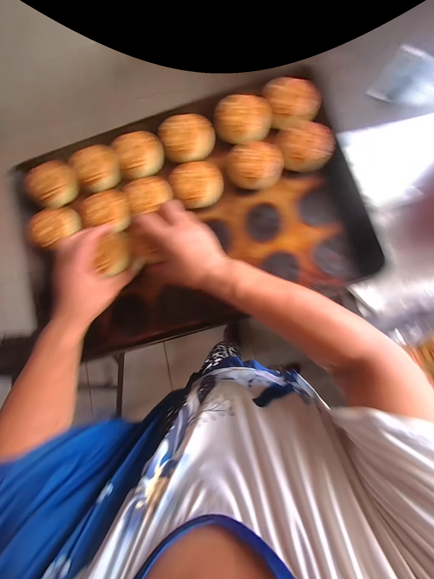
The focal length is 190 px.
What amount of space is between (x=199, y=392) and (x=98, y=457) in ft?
0.520

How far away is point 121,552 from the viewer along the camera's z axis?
0.490 feet

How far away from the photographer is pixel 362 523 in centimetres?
13.0

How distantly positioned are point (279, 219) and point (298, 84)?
222mm

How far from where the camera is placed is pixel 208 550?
0.135 metres

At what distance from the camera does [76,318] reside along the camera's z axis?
25.3cm

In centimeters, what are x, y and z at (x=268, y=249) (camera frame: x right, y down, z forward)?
(9.3, -7.2, 33.9)

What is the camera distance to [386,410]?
0.174m

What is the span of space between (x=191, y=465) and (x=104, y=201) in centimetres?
41.7

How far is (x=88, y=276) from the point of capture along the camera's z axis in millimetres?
266

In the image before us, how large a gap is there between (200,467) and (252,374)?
0.593ft

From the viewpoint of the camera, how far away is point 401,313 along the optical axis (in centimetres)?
54.9

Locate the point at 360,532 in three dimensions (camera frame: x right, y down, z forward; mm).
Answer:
(97, 164, 127)

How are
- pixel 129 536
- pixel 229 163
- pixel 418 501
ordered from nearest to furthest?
1. pixel 418 501
2. pixel 129 536
3. pixel 229 163

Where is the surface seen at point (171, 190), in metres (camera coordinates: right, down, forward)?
(-0.083, -0.181, 0.342)

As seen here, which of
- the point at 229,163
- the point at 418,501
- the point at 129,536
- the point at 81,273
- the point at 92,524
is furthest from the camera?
the point at 229,163

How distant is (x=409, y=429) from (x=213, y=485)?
0.560 feet

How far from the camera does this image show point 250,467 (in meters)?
0.188

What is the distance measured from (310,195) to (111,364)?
1.595 metres

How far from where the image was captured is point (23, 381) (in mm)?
253

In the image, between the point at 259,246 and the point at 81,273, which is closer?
the point at 81,273

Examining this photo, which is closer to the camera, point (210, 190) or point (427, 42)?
point (210, 190)

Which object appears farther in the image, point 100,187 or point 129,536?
point 100,187
